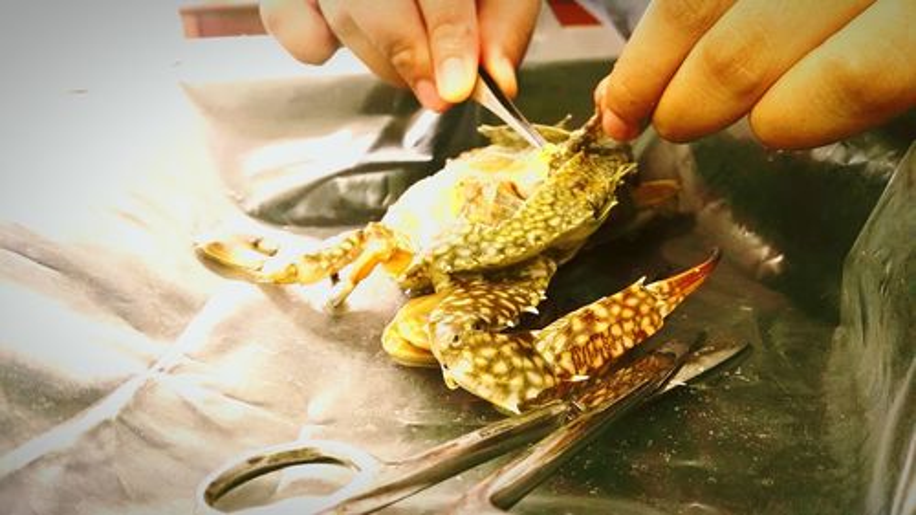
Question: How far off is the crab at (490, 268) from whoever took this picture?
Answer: 0.498 metres

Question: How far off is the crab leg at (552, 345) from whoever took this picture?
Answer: 0.460 metres

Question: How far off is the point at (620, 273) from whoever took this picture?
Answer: 0.534 metres

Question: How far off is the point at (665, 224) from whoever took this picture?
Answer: 0.569 metres

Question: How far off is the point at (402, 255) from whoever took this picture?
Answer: 0.524 metres

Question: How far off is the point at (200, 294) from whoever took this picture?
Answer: 0.515 metres

